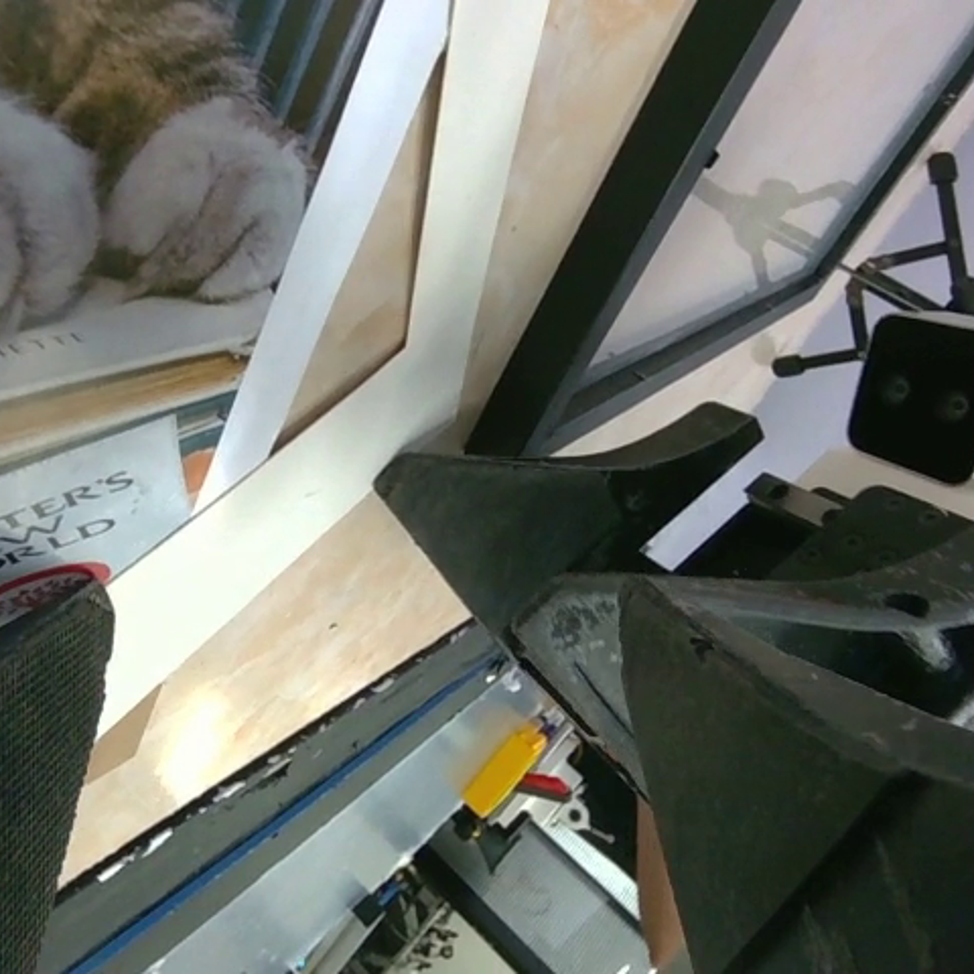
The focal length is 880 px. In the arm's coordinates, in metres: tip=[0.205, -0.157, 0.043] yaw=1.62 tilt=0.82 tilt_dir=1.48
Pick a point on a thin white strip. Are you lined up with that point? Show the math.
Thin white strip: pixel (183, 593)
Spot straight below the gripper: (230, 489)
Gap right in the image ≈ -0.014 m
Gap up in the image ≈ -0.024 m
Image right, in the arm's axes = (cos(yaw), sin(yaw)) = (cos(1.62), sin(1.62)) = (-0.049, 0.999)
Image up, in the arm's axes = (-sin(yaw), cos(yaw)) = (-0.999, -0.049)
Move = gap right * image right + gap up * image up = -0.014 * (-0.049, 0.999) + (-0.024) * (-0.999, -0.049) = (0.025, -0.013) m
Goal = tip + move = (0.205, -0.157) + (0.025, -0.013) = (0.230, -0.170) m
Distance to move = sqrt(0.025^2 + (-0.013)^2) = 0.028 m
Lined up (within 0.02 m)? 0.028 >= 0.02, so no
